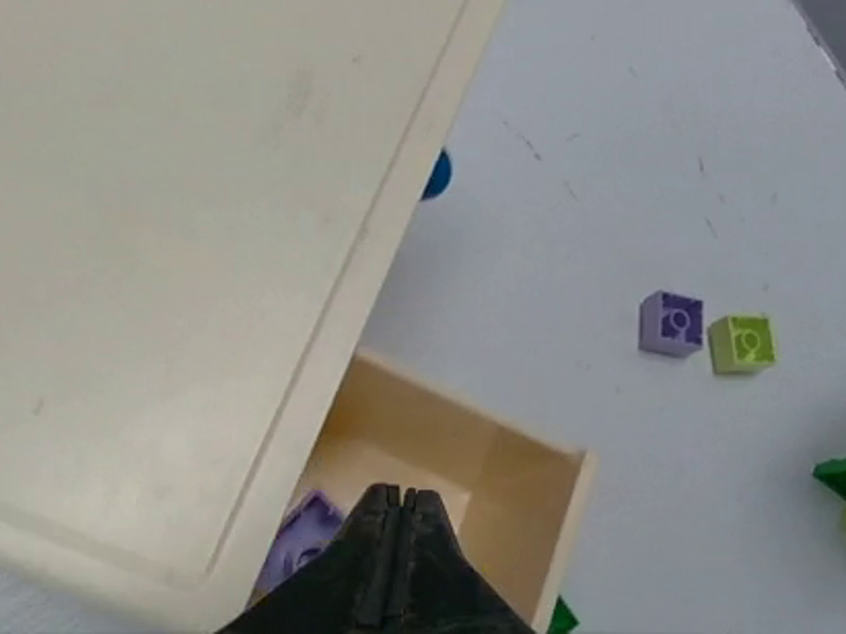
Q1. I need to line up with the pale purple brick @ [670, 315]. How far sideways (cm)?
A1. Roughly 14.6 cm to the right for the pale purple brick @ [670, 315].

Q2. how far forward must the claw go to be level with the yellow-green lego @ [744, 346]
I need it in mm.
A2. Around 271 mm forward.

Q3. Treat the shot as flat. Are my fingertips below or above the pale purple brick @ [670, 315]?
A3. In the shot, the fingertips are below the pale purple brick @ [670, 315].

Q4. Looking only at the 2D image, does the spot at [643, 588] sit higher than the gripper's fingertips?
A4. No.

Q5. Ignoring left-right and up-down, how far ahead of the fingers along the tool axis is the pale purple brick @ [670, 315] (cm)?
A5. It's 27.4 cm.

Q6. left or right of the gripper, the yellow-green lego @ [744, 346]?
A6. That's right.

